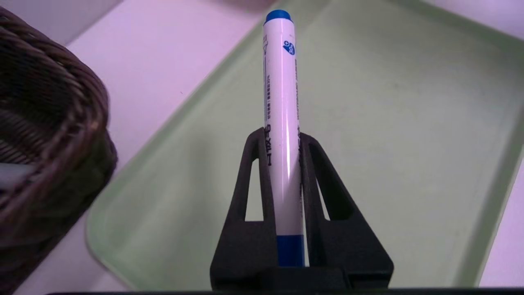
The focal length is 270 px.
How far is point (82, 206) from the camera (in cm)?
20.4
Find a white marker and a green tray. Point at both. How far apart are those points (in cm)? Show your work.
White marker: pixel (281, 103), depth ≈ 11.9 cm
Green tray: pixel (409, 122), depth ≈ 24.2 cm
Offset across the image ≈ 12.7 cm
Depth offset = 24.2 − 11.9 = 12.3 cm
Straight-line distance = √(offset across the image² + depth offset²) = √(12.7² + 12.3²) = 17.7 cm
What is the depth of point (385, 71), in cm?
26.5
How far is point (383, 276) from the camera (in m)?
0.068
